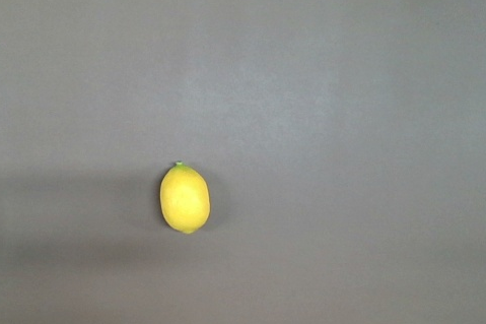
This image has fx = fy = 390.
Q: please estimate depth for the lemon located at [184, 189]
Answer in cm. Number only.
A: 49.3
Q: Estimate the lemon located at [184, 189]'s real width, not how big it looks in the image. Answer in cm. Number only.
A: 6.1
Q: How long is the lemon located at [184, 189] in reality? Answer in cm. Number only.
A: 8.8
